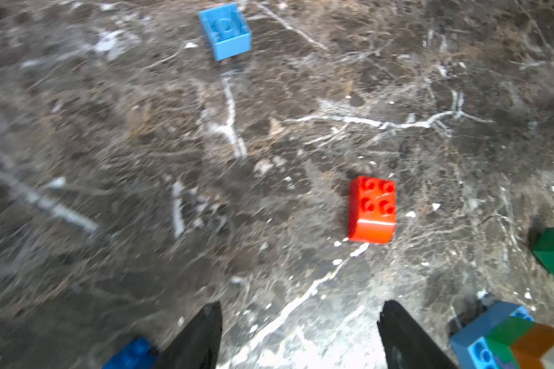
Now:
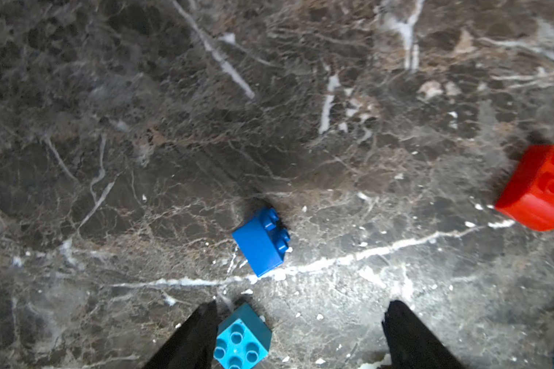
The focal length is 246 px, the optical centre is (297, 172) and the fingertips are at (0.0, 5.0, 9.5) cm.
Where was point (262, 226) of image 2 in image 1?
[119, 368]
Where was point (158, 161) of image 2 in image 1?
out of view
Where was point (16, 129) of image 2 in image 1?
out of view
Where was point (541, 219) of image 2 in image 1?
[379, 233]
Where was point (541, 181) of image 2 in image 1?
[362, 205]
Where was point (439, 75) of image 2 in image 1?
[266, 154]
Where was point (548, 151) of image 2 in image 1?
[358, 182]
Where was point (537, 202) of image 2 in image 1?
[367, 222]
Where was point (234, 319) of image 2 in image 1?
out of view
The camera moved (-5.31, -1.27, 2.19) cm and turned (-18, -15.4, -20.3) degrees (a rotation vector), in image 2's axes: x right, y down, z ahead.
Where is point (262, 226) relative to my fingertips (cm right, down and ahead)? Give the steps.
Same point in image 1: (119, 368)
Lens distortion: small
Corrected for the turn = (119, 368) rotated by (18, 15.4, 20.3) degrees = (190, 206)
Shift in x = 190 - 262 = -72 px
Pixels from centre = 190 - 297 = -107 px
Depth = (focal length · move right - pixels from centre · move ahead) / shift = (246 · (-5.31) - (-107) · 2.19) / (-72) = (-1306.26 - (-234.33)) / (-72) = -1071.93 / (-72) = 14.9 cm
Right of the camera ≈ -2.1 cm
Down from the camera ≈ 3.1 cm
Offset = (right, down, depth) - fingertips = (-2.1, 3.1, 14.9) - (0.0, 5.0, 9.5) = (-2.1, -1.9, 5.4) cm
Would the fingertips close on that exact spot? no
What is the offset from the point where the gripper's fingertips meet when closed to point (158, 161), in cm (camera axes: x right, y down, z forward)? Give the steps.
Same point in image 1: out of view, so can't triangulate
Depth by eye ≈ 18.2 cm
Right of the camera = (x - centre x) · depth / focal length = (158 - 297) · 18.2 / 246 = -10.3 cm
Down from the camera = (y - centre y) · depth / focal length = (161 - 172) · 18.2 / 246 = -0.8 cm
Offset = (right, down, depth) - fingertips = (-10.3, -0.8, 18.2) - (0.0, 5.0, 9.5) = (-10.3, -5.8, 8.7) cm
Would the fingertips close on that exact spot? no
